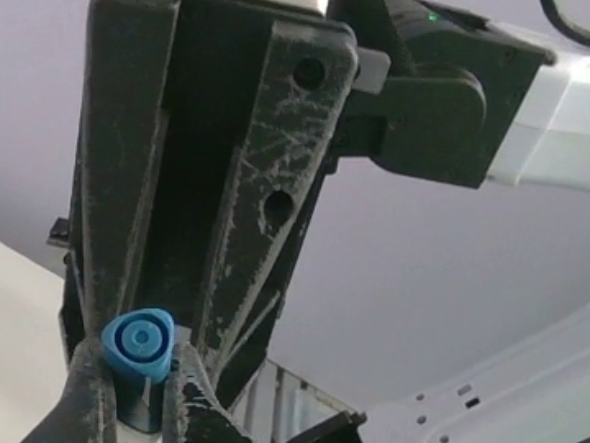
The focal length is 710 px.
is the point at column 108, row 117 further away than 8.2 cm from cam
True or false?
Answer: true
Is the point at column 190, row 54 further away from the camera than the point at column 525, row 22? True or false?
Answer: false
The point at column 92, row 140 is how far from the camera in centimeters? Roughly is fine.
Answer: 17 cm
